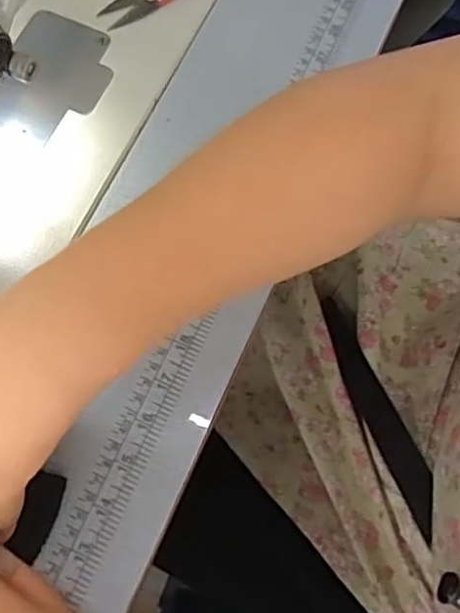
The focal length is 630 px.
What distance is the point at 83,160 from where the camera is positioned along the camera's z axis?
40.8cm

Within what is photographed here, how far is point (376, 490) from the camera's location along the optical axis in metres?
0.466

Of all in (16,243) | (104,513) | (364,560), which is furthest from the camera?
(364,560)

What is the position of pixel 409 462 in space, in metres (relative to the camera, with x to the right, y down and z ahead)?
(0.120, 0.104, 0.444)

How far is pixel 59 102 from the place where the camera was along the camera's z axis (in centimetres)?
42.4

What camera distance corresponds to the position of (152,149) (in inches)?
16.43

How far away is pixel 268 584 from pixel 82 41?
444 mm

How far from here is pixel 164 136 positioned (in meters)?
0.422

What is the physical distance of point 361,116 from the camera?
27.9 cm

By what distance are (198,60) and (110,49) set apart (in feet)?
0.212

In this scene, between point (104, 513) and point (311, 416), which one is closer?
point (104, 513)

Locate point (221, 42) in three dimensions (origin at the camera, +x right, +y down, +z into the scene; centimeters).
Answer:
(-0.8, -20.2, 46.5)

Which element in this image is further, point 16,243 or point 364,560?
point 364,560

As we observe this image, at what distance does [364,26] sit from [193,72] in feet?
0.426

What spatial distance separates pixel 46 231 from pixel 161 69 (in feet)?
0.480

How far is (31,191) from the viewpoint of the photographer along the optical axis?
39.8 cm

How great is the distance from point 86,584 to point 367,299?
1.013 feet

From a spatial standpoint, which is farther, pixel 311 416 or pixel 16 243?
pixel 311 416

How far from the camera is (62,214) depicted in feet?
1.294

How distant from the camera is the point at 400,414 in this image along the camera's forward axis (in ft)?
1.584

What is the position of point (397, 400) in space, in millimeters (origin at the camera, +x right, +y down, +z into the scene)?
(125, 70, 496)

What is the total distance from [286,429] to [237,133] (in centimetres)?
34.6

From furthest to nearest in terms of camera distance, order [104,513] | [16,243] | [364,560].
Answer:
[364,560], [16,243], [104,513]
